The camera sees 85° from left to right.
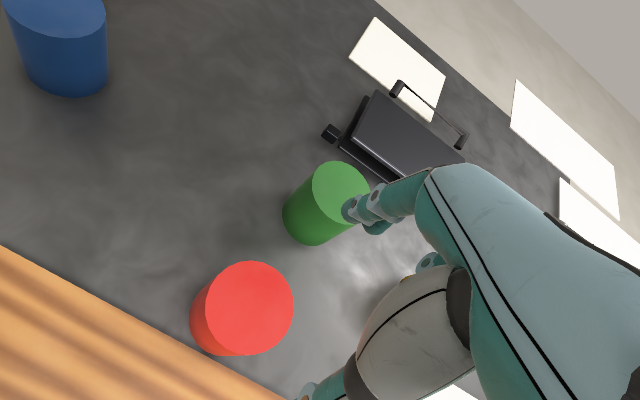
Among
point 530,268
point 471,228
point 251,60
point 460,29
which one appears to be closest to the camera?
point 530,268

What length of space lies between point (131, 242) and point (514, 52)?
3.288 m

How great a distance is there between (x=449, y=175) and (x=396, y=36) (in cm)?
70.3

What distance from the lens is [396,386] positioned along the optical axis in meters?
0.101

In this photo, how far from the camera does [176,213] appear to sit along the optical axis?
1.307 feet

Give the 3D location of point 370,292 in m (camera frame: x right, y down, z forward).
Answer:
(0.068, 0.125, 0.477)

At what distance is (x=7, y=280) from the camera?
305mm

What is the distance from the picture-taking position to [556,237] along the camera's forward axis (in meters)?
0.085

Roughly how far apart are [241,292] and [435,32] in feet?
8.322

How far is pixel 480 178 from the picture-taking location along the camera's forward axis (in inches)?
4.65

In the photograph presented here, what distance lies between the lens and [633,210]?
2764mm

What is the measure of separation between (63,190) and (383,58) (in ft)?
1.866

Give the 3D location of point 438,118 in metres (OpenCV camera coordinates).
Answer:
(0.237, -0.163, 0.703)

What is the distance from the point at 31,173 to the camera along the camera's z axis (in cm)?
34.8

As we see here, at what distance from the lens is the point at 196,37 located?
503 millimetres

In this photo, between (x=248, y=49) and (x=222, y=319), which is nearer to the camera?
(x=222, y=319)

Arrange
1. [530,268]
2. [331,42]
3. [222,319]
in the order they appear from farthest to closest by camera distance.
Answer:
[331,42]
[222,319]
[530,268]

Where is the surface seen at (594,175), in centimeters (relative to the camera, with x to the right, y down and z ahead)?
(72.3, -6.5, 92.7)

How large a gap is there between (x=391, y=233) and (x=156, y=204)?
326 mm

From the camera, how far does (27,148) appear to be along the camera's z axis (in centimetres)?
35.5

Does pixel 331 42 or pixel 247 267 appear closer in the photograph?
pixel 247 267

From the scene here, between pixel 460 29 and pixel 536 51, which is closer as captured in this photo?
pixel 460 29

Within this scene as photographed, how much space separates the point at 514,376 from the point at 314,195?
0.322 metres
